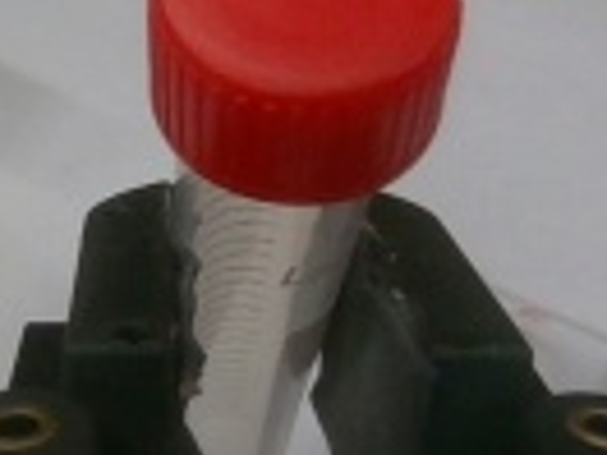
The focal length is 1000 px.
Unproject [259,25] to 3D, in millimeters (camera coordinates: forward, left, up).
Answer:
(62, 3, 12)

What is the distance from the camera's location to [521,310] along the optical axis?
11.68 inches

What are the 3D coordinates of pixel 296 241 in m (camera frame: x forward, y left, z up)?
(0.078, 0.001, -0.001)

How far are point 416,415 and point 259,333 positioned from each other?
0.017 metres

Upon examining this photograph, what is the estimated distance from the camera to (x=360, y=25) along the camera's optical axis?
6.2cm

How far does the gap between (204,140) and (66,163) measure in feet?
0.861

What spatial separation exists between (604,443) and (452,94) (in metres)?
0.297

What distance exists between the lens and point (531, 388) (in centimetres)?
7.8

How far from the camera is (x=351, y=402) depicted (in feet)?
0.301

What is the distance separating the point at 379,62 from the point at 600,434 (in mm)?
33

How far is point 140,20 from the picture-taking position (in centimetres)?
36.7

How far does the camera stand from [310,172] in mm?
66

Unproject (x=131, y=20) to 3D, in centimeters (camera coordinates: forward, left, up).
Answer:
(36.6, 6.5, 7.7)

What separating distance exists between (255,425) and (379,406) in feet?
0.068

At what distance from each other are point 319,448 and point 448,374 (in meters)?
0.196

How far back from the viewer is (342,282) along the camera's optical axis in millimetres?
91

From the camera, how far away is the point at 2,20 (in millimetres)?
357

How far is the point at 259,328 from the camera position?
0.088 m
